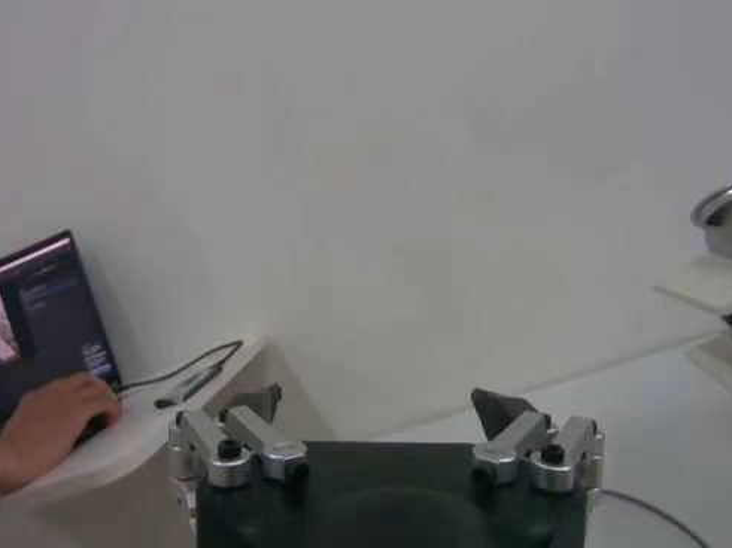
> Which of the two, the point at column 366, row 88 or the laptop at column 0, row 328, is further from the camera?
laptop at column 0, row 328
> in the picture how much farther away the point at column 136, row 352 is than the point at column 652, row 273
[centimetres] Leave out the unit.
13.0
> Checking: how far is the point at column 218, row 350 from my camera right now (centimetres)? Leave out the unit.
68.7
> Which one is deeper in the image, the point at column 620, row 444 or the point at column 394, row 212?
point at column 394, row 212
> At what distance from the camera does the point at column 103, row 306 appear (centimetres)? Leave out the unit.
75.3
> The point at column 103, row 306 from the laptop at column 0, row 328, distance (centimetres)? Leave out the unit.
16.5
